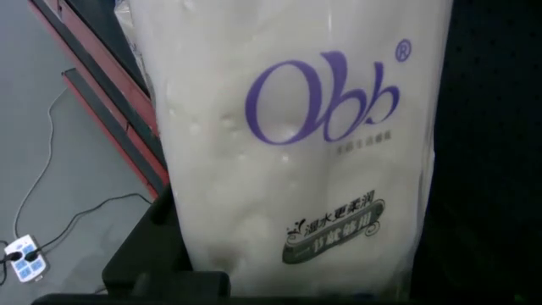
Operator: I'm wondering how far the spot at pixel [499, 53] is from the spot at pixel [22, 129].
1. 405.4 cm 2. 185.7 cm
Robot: 2. 185.7 cm
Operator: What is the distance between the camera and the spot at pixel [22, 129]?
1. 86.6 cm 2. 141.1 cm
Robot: 2. 141.1 cm
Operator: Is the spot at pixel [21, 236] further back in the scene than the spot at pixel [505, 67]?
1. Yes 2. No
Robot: 1. Yes
